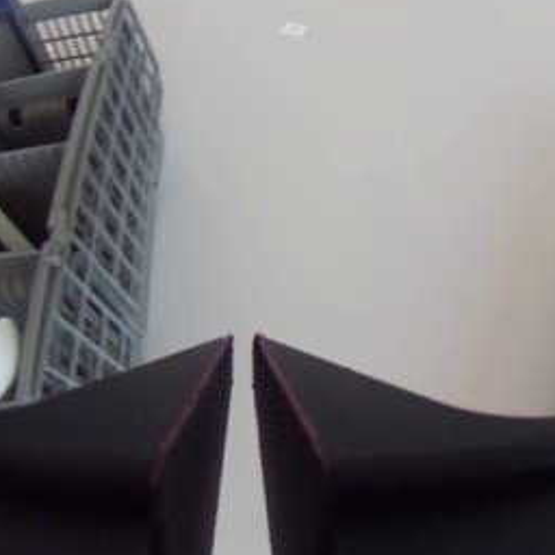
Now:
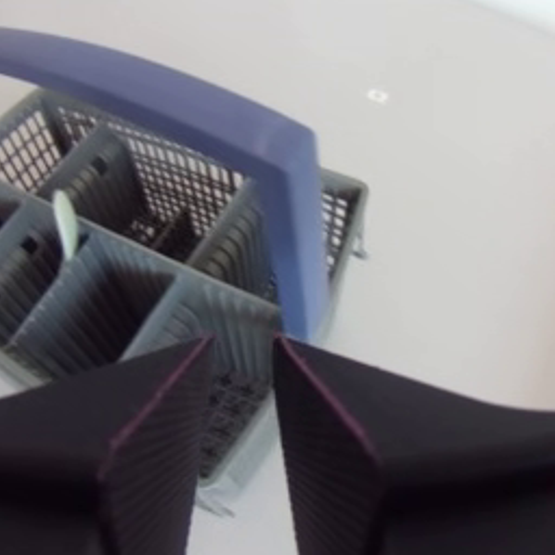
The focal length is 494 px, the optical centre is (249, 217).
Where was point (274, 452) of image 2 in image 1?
hidden
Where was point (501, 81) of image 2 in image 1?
[448, 3]
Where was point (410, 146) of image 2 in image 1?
[333, 78]
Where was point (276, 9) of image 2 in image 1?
out of view
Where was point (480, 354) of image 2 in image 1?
[405, 314]
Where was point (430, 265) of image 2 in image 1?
[346, 210]
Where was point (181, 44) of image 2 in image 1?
out of view
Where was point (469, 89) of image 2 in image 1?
[408, 14]
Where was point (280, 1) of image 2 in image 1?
out of view
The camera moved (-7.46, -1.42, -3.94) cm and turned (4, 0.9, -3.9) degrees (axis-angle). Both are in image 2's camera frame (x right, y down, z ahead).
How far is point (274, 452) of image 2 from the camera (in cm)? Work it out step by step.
In image 1: hidden, so can't triangulate
Estimated depth: about 26.0 cm
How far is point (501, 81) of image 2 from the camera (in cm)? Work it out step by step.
In image 1: (448, 3)
Lens distortion: too large to triangulate
Estimated depth: about 45.4 cm
